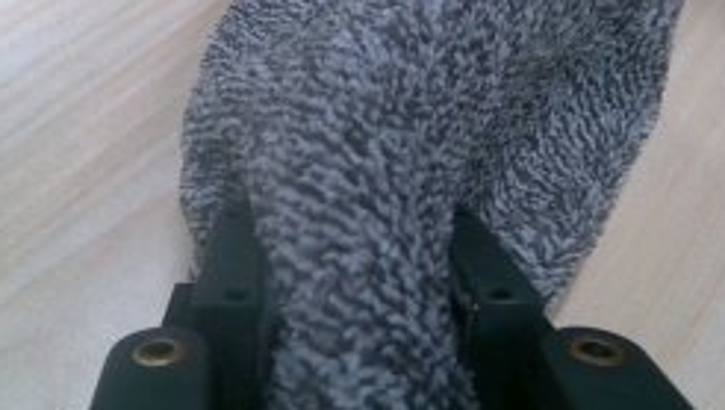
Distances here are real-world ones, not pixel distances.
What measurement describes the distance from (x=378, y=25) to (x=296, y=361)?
0.158 feet

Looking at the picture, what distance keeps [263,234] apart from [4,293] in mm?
69

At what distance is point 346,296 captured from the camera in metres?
0.079

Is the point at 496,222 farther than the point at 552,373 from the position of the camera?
Yes

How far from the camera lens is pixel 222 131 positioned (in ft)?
0.397

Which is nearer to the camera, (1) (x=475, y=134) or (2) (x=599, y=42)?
(1) (x=475, y=134)

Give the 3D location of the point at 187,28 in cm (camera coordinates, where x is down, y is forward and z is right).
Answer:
(-4.7, 16.5, -4.6)

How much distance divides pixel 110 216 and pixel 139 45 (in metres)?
0.050

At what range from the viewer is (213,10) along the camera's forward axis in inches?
6.68

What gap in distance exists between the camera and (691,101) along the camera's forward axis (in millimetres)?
193

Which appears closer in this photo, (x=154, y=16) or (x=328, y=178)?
(x=328, y=178)

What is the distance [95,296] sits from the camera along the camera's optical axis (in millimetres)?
125

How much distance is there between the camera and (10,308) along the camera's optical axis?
120 mm

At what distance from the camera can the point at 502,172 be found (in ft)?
0.435

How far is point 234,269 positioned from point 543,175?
0.077 m

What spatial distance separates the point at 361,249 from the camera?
8.2 cm

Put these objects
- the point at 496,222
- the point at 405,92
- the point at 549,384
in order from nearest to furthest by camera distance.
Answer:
the point at 549,384, the point at 405,92, the point at 496,222

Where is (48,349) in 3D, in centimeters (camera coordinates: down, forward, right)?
(2.8, 11.8, -6.1)

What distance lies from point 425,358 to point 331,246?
0.058 feet

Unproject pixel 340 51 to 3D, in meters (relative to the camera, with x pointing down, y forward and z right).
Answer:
(-0.022, 0.091, -0.003)

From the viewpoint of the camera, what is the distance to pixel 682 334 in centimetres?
15.4

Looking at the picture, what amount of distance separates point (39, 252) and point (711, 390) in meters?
0.148

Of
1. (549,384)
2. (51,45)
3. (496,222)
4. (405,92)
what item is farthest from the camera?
(51,45)
